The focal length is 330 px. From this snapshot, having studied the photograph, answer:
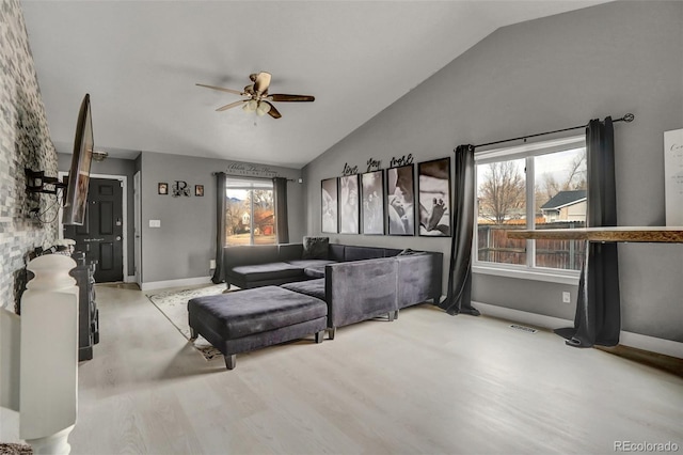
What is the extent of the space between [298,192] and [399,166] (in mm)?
2936

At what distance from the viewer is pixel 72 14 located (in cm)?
283

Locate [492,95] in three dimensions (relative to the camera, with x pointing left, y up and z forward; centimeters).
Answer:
(-178, 156, 394)

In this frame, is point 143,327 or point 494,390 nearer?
point 494,390

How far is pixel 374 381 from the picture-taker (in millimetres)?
2340

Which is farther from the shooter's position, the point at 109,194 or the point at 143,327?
the point at 109,194

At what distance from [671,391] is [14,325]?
330cm

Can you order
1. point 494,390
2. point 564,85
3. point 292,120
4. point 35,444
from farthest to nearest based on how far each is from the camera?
point 292,120 > point 564,85 > point 494,390 > point 35,444

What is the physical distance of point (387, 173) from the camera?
5.25 m

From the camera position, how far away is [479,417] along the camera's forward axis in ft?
6.31

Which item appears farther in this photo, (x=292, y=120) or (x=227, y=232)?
(x=227, y=232)

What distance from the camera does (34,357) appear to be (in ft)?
1.76

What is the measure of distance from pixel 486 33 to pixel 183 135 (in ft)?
14.7

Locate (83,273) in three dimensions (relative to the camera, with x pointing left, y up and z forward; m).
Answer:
(2.17, -0.39, 2.81)

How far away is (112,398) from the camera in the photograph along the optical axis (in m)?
2.14

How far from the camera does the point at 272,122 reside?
520 cm

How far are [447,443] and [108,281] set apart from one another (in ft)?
21.7

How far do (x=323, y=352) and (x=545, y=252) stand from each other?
103 inches

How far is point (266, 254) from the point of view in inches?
227

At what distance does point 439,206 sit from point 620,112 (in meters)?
2.06

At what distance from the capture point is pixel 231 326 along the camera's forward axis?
256cm

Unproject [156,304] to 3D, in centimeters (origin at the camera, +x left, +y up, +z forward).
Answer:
(253, -106, 456)

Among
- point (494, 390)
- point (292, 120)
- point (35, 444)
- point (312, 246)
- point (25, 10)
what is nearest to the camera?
point (35, 444)
